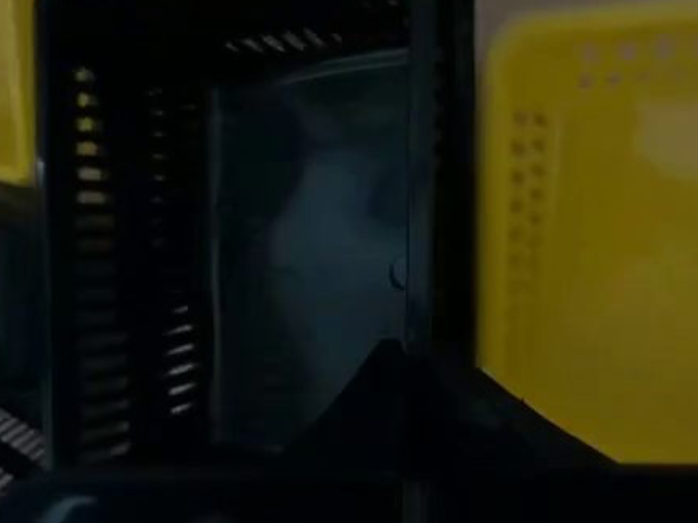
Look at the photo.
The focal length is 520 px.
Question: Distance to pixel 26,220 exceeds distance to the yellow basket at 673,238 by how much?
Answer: around 0.129 m

